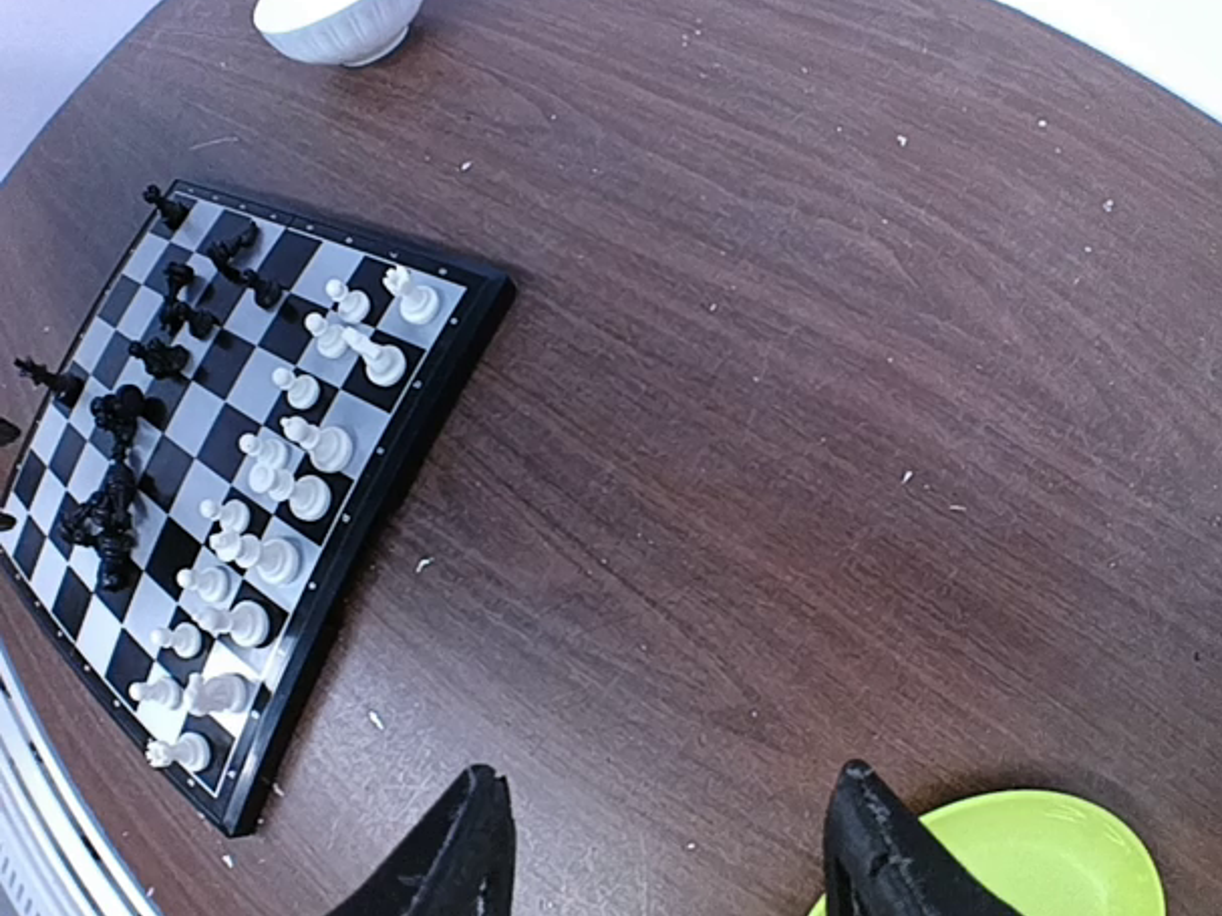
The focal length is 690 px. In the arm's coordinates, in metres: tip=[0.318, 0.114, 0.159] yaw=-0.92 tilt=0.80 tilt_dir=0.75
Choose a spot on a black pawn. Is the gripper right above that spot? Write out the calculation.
Black pawn: pixel (172, 210)
Spot straight below the gripper: (710, 734)
Error right in the image ≈ -0.314 m
Error up in the image ≈ 0.273 m
Image right, in the arm's axes = (cos(yaw), sin(yaw)) = (cos(-0.92), sin(-0.92)) = (0.606, -0.796)
Image up, in the arm's axes = (-sin(yaw), cos(yaw)) = (0.796, 0.606)
Move = error right · image right + error up · image up = -0.314 · (0.606, -0.796) + 0.273 · (0.796, 0.606) = (0.027, 0.415) m
New position = tip + move = (0.318, 0.114) + (0.027, 0.415) = (0.345, 0.529) m
Length of the move = √(0.027² + 0.415²) = 0.416 m
Lined up (within 0.02 m)? 0.416 ≥ 0.02, so no
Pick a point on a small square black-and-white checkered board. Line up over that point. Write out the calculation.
Small square black-and-white checkered board: pixel (186, 458)
Spot straight below the gripper: (710, 734)
Error right in the image ≈ -0.247 m
Error up in the image ≈ 0.111 m
Image right, in the arm's axes = (cos(yaw), sin(yaw)) = (cos(-0.92), sin(-0.92)) = (0.606, -0.796)
Image up, in the arm's axes = (-sin(yaw), cos(yaw)) = (0.796, 0.606)
Move = error right · image right + error up · image up = -0.247 · (0.606, -0.796) + 0.111 · (0.796, 0.606) = (-0.061, 0.264) m
New position = tip + move = (0.318, 0.114) + (-0.061, 0.264) = (0.257, 0.378) m
Length of the move = √((-0.061)² + 0.264²) = 0.271 m
Lined up before the move (within 0.02 m)? 0.271 ≥ 0.02, so no
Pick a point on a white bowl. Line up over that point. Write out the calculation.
White bowl: pixel (337, 9)
Spot straight below the gripper: (710, 734)
Error right in the image ≈ -0.190 m
Error up in the image ≈ 0.361 m
Image right, in the arm's axes = (cos(yaw), sin(yaw)) = (cos(-0.92), sin(-0.92)) = (0.606, -0.796)
Image up, in the arm's axes = (-sin(yaw), cos(yaw)) = (0.796, 0.606)
Move = error right · image right + error up · image up = -0.190 · (0.606, -0.796) + 0.361 · (0.796, 0.606) = (0.172, 0.370) m
New position = tip + move = (0.318, 0.114) + (0.172, 0.370) = (0.490, 0.484) m
Length of the move = √(0.172² + 0.370²) = 0.408 m
Lined up before the move (within 0.02 m)? 0.408 ≥ 0.02, so no
